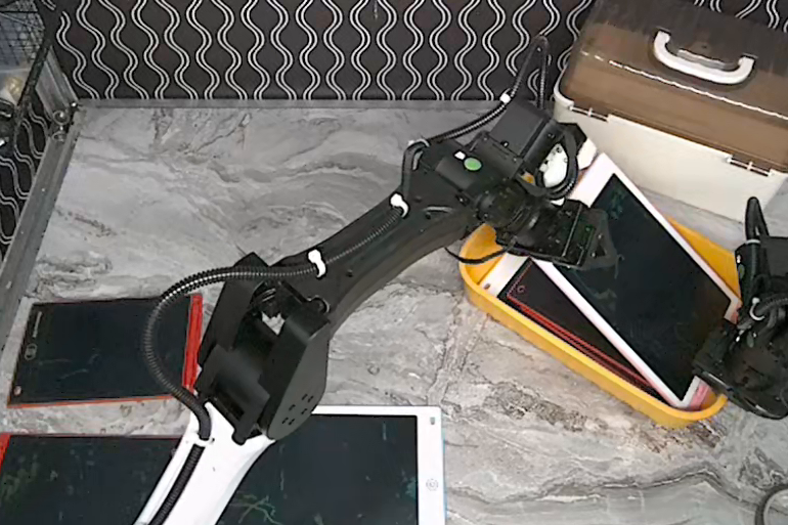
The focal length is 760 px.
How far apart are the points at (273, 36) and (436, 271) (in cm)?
44.6
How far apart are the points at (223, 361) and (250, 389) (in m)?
0.033
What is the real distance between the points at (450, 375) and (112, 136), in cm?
64.1
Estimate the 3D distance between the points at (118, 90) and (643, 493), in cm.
96.7
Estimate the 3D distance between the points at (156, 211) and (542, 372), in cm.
58.1
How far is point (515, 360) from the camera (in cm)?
95.5
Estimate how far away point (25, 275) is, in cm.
104.2
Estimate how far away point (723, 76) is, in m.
0.963
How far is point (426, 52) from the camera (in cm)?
119.6
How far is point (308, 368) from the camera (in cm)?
54.9
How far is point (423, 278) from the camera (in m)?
1.024
